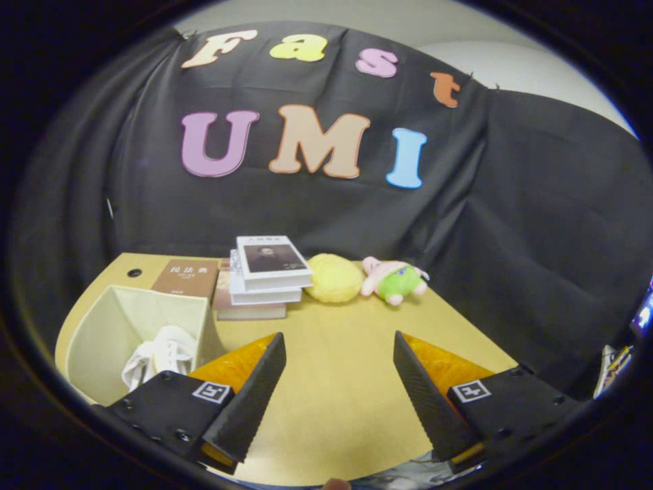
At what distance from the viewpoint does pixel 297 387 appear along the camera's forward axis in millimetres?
319

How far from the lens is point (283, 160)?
0.801 metres

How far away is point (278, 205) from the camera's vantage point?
875mm

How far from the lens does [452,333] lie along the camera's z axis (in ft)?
1.663

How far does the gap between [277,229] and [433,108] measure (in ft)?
3.249

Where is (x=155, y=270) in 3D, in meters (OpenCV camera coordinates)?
(-0.580, 0.088, 0.582)

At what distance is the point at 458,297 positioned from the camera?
3.253 ft

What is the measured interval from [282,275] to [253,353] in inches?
15.85

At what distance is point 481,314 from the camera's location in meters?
0.836

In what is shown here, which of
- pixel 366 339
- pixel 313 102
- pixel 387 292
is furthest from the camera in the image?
pixel 313 102

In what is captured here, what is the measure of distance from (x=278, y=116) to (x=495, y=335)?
142.8 cm

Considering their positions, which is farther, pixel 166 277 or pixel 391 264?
pixel 391 264

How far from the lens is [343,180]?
0.881 metres

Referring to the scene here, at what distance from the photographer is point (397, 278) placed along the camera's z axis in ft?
2.016

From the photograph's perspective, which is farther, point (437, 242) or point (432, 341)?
point (437, 242)

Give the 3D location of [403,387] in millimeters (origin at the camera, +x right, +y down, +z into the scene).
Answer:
(143, 320, 332)

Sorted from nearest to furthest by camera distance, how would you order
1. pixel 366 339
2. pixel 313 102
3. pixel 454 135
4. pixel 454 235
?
pixel 366 339 → pixel 313 102 → pixel 454 135 → pixel 454 235

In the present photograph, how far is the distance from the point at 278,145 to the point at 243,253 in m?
0.493

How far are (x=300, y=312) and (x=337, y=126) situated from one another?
783mm

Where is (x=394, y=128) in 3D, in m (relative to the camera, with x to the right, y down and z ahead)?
(0.282, -0.586, 0.811)

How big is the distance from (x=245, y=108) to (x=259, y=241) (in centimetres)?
60.2

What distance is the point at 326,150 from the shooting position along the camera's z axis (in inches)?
32.06
